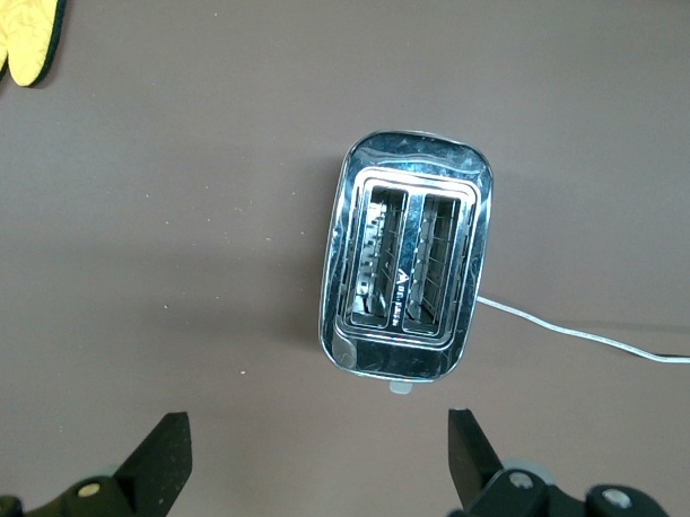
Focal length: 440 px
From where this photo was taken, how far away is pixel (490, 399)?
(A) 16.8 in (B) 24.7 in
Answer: B
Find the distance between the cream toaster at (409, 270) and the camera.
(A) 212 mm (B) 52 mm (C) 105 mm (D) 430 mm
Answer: D
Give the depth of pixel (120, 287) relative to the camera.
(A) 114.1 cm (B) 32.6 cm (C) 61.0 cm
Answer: C
